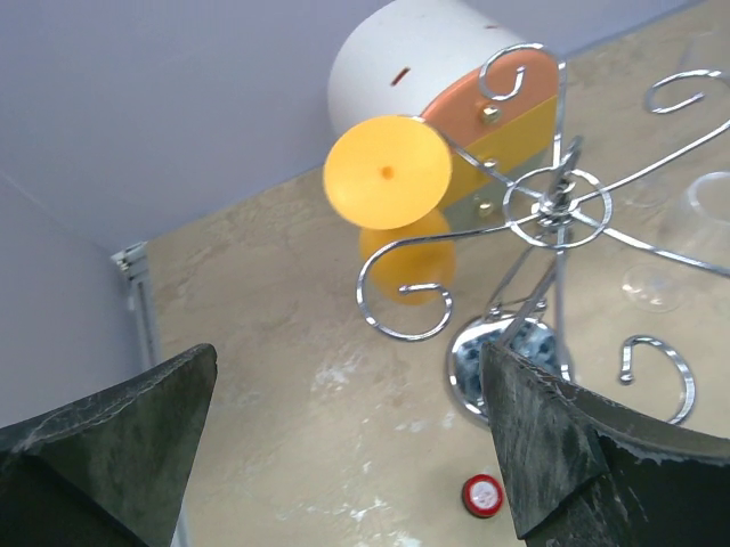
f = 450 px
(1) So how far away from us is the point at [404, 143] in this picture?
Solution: about 0.264 meters
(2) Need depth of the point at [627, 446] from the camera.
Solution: about 0.065 meters
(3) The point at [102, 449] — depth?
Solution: about 0.084 meters
